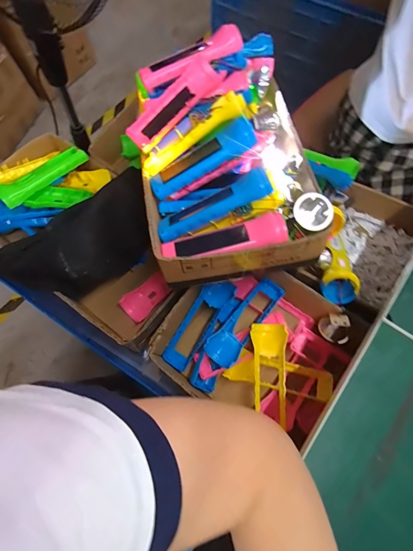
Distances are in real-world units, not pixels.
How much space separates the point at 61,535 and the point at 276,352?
0.37 metres

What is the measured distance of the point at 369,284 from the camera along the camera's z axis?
21.33 inches

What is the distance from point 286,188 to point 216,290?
180 mm

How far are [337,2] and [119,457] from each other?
1.16 metres

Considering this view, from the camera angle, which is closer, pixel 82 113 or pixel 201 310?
pixel 201 310

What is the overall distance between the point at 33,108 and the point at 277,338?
1553 millimetres

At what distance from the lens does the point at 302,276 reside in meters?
0.49

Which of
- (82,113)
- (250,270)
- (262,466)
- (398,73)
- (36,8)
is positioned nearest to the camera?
(262,466)

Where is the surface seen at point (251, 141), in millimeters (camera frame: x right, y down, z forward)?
(59, -176, 404)

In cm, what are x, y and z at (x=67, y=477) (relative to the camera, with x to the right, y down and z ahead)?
(-5.4, 7.8, 11.9)

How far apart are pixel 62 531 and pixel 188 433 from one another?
8.5 centimetres

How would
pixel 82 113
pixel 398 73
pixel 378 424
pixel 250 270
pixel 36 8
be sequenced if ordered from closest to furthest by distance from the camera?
1. pixel 378 424
2. pixel 250 270
3. pixel 398 73
4. pixel 36 8
5. pixel 82 113

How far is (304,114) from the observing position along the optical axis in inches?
29.07

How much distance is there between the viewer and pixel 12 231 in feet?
1.90

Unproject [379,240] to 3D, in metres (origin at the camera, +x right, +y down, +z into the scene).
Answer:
(0.321, -0.065, 0.567)

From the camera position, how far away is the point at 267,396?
45.6 centimetres

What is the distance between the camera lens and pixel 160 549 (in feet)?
0.51

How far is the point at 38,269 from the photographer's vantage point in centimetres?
45.2

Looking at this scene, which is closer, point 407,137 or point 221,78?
point 221,78

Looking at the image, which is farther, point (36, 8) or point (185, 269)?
point (36, 8)

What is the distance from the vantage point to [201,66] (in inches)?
17.23

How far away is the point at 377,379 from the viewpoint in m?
0.31

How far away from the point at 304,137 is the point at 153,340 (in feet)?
1.95
